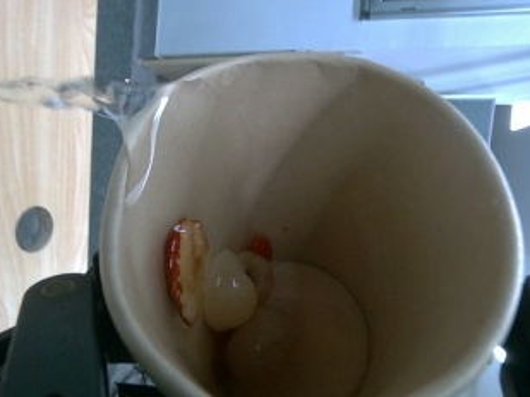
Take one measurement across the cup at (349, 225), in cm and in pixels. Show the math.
Real size ~ 7.8 cm
Edge pixels: (102, 225), (518, 225)
Size in pixels = 518 - 102 = 416 px
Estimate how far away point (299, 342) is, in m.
0.12
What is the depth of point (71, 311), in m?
0.06
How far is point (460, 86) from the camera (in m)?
1.66
